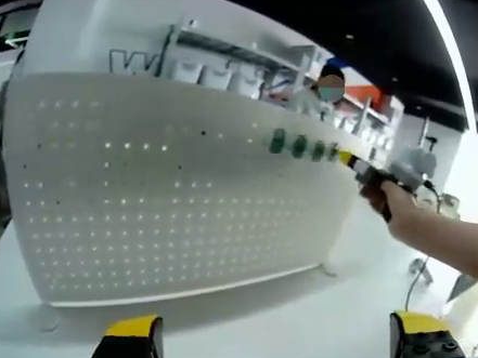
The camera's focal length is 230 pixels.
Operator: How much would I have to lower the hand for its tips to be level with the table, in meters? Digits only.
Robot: 0.255
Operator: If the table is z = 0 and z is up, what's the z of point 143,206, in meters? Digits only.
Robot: 0.197
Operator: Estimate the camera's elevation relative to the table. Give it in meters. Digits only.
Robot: 0.346
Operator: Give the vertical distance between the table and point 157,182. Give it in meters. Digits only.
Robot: 0.234
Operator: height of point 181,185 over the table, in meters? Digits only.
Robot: 0.231
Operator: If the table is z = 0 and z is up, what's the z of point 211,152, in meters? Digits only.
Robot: 0.282
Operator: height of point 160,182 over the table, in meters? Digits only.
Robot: 0.234
